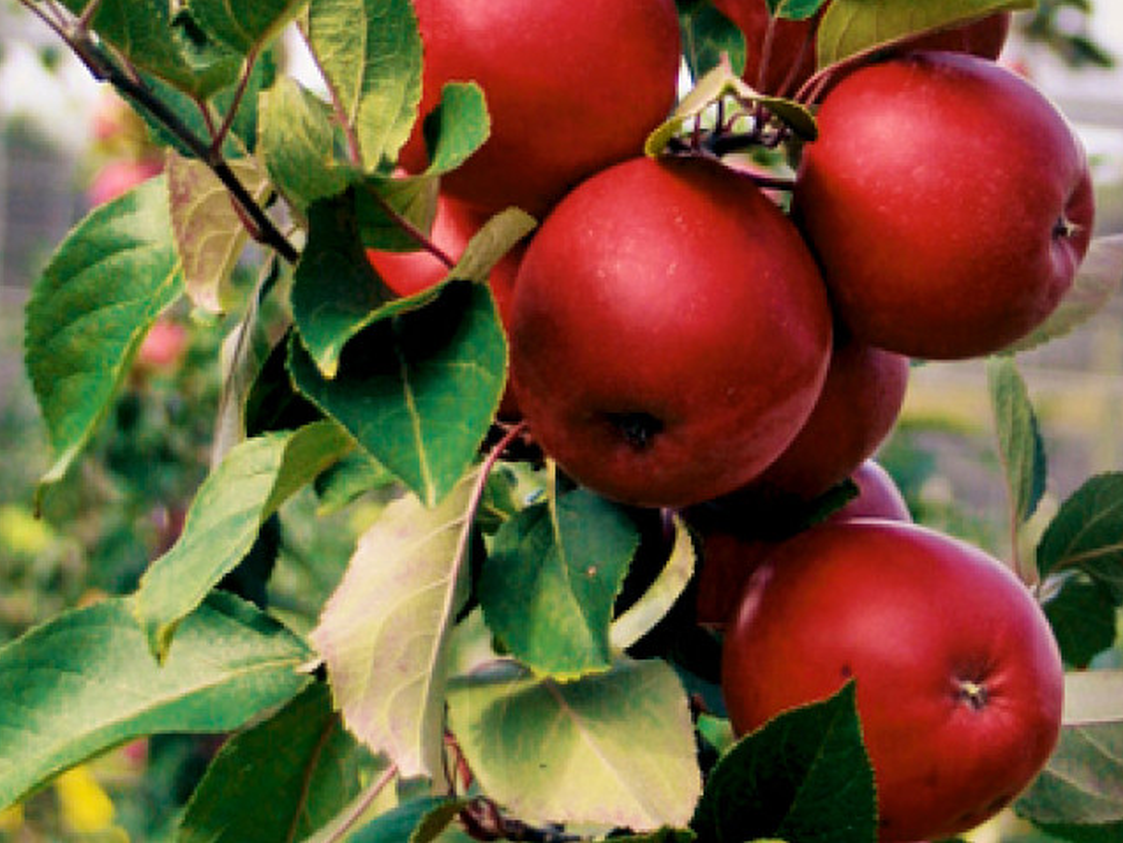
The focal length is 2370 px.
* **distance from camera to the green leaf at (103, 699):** 53.4 cm
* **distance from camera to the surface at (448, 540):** 51.9 cm
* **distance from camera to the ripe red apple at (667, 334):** 47.4 cm
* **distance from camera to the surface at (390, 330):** 47.3 cm
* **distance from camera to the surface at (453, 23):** 49.1 cm
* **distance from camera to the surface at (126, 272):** 51.0 cm
